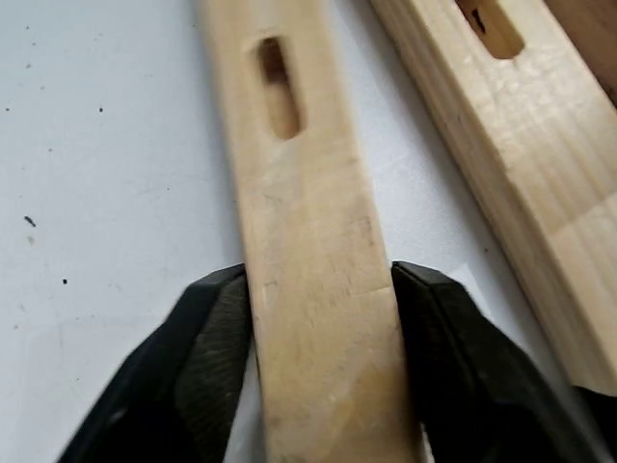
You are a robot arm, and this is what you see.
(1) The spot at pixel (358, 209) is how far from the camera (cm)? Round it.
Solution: Approximately 8 cm
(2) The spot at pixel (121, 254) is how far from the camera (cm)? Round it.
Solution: Approximately 10 cm
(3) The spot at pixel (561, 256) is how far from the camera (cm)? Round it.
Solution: Approximately 8 cm
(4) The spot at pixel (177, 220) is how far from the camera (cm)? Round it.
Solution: Approximately 11 cm
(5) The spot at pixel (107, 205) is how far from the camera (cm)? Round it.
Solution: Approximately 11 cm
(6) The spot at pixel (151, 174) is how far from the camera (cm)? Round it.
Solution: Approximately 11 cm
